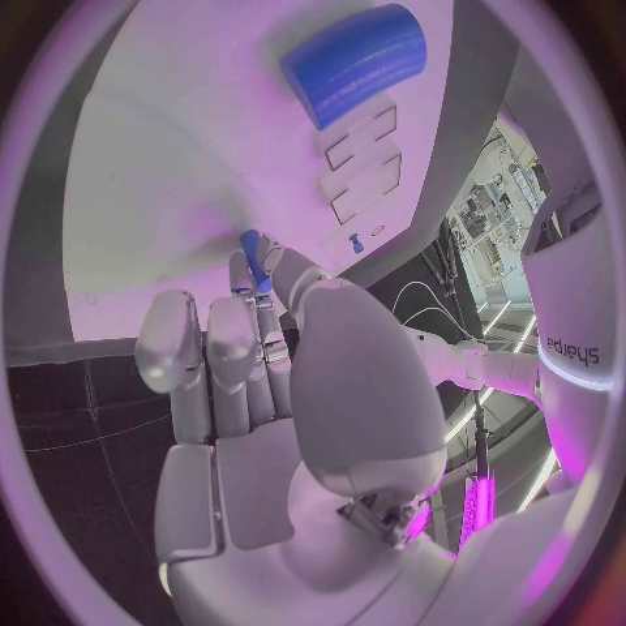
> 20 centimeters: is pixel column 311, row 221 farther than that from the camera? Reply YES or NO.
NO.
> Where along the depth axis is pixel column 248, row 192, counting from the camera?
10.8 centimeters.
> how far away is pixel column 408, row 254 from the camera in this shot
54.7 centimeters.
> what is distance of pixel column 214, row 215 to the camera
10.7 centimeters.
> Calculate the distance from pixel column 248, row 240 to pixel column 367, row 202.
10.9 centimeters.
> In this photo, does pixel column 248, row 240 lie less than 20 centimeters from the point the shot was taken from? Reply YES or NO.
YES.
